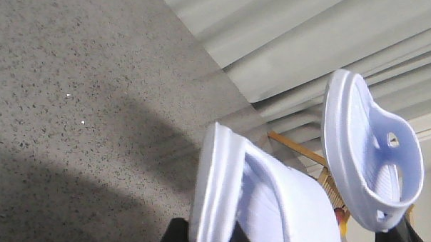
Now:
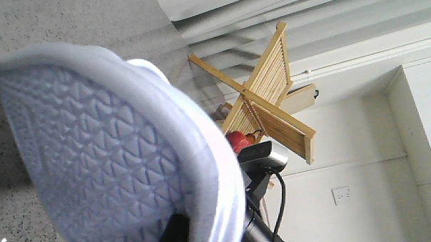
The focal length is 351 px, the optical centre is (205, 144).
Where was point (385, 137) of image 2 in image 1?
out of view
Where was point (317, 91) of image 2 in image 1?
hidden
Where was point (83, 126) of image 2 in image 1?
hidden
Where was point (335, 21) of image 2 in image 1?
[419, 88]
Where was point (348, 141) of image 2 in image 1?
out of view
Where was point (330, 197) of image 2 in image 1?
out of view
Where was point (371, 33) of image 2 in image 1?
out of view
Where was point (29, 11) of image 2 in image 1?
[141, 113]
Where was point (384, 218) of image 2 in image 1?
out of view
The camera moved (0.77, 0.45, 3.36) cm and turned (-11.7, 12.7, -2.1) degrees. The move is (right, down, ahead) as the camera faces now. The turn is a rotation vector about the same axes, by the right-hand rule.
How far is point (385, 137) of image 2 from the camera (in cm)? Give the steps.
Match in image 1: out of view, so can't triangulate
Depth ~ 171.0 cm
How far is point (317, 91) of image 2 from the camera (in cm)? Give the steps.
Match in image 1: hidden, so can't triangulate
Depth ~ 153.2 cm
